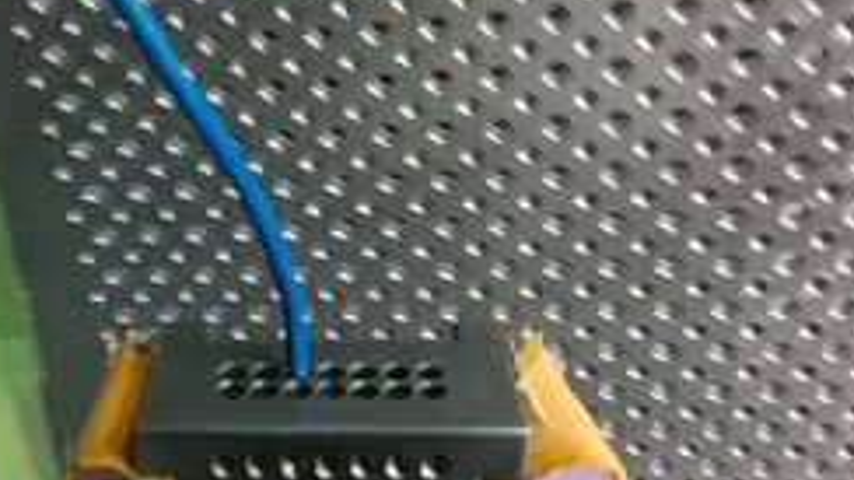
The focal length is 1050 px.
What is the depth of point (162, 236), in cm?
42.9
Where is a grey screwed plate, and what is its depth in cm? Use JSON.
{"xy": [631, 106], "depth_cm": 36.2}
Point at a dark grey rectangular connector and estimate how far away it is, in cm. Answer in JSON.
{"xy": [400, 418], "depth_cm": 11.1}
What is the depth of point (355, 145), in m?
0.39
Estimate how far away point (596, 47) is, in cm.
35.6
